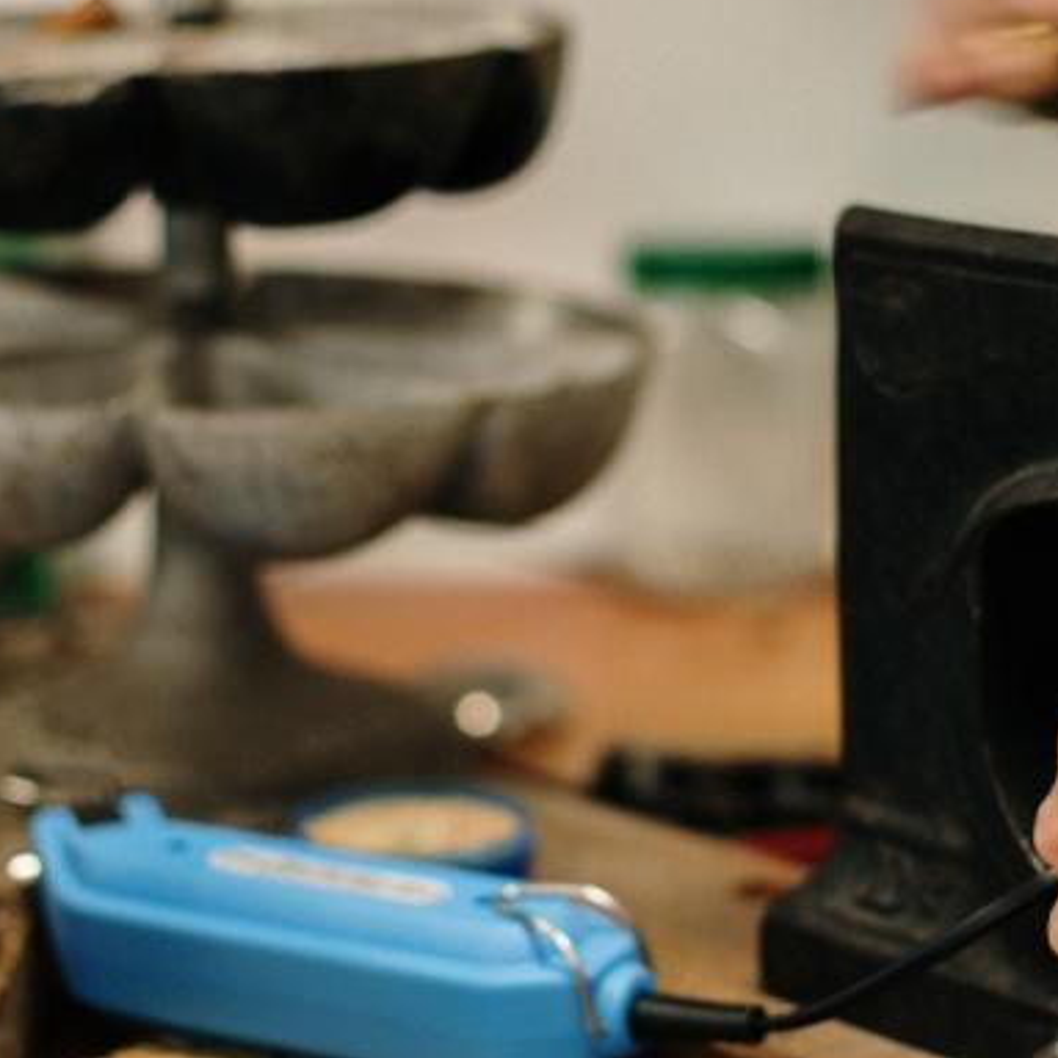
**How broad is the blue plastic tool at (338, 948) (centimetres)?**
~5.9 centimetres.

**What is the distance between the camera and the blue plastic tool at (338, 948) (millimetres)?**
~1377 millimetres.

